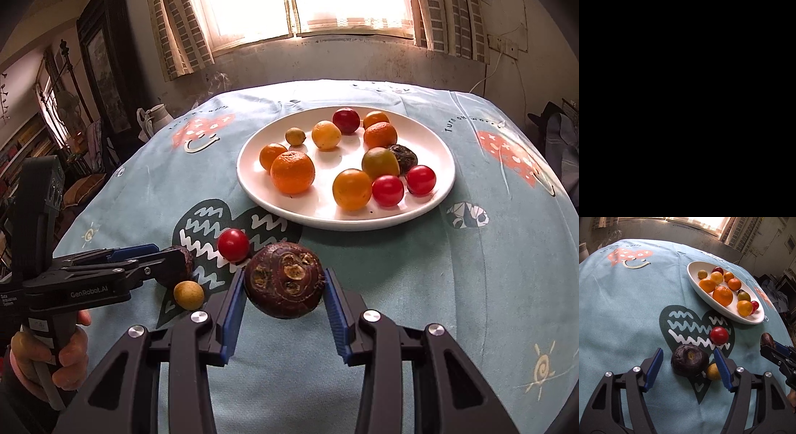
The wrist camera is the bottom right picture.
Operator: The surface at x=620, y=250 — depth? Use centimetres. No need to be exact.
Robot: 22
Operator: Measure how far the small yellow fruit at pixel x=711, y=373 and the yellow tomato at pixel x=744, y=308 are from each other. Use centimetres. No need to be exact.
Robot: 17
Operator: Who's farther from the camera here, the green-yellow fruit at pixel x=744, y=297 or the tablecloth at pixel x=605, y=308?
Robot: green-yellow fruit
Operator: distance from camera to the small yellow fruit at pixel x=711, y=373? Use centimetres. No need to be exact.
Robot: 12
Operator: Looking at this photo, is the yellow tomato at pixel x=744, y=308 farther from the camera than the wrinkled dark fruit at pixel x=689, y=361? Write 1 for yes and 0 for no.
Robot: 1
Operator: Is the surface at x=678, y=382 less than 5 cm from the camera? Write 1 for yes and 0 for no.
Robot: 0
